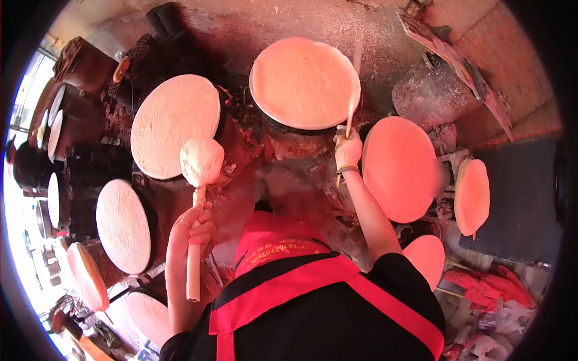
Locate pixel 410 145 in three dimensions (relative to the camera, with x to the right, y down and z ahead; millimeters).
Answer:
(431, -128, 529)

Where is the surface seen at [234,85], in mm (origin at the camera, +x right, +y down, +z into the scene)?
(-439, -819, 1370)

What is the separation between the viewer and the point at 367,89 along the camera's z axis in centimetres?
119.5

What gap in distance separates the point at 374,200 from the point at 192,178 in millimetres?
421

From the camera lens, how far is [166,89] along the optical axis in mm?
503

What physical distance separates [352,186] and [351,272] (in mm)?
240

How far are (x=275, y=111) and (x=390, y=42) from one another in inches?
33.37

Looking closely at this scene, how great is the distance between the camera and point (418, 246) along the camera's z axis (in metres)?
0.520

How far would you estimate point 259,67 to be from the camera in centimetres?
53.2

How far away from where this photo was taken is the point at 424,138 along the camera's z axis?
0.550 meters

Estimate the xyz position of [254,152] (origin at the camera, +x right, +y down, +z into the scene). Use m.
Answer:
(-0.176, -0.168, 1.025)

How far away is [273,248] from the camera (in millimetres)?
442

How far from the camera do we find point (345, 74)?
0.539m

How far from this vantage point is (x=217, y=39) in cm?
95.5

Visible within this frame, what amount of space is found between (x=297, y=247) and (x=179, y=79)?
0.675 metres

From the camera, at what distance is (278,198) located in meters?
1.335
